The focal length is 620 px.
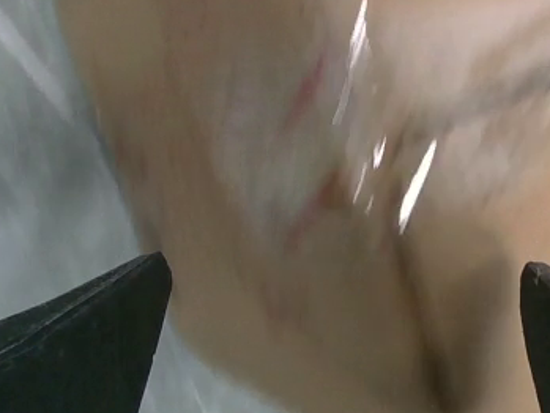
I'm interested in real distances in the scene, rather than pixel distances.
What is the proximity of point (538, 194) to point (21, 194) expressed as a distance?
0.704 ft

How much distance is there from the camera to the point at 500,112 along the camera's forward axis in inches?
5.96

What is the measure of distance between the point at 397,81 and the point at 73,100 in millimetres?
194

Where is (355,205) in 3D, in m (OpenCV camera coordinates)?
(0.019, 0.000, 0.140)

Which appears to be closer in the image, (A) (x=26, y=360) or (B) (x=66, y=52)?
(A) (x=26, y=360)

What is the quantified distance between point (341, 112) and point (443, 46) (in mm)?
32

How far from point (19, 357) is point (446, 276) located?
93 millimetres

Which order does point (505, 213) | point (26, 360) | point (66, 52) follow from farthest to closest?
point (66, 52), point (505, 213), point (26, 360)

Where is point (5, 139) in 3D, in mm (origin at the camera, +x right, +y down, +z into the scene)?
(-112, -28, 277)

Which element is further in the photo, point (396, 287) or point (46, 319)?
point (396, 287)

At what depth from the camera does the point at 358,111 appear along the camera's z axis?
13.3cm

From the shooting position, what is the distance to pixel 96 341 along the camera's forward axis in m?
0.117

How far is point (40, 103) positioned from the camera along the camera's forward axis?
0.928ft

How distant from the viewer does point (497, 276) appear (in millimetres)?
154

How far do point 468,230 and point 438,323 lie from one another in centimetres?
2.4

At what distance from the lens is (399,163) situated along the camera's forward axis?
138mm

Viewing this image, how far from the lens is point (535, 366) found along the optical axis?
127 mm

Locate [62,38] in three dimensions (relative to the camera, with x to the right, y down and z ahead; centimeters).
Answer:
(-9.3, -7.4, 28.7)

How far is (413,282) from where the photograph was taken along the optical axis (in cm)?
14.1

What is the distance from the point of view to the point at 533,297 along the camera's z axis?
12.9 cm

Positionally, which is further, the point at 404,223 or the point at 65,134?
the point at 65,134

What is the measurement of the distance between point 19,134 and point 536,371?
0.233m

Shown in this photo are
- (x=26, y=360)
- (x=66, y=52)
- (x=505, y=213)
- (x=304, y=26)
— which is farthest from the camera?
(x=66, y=52)
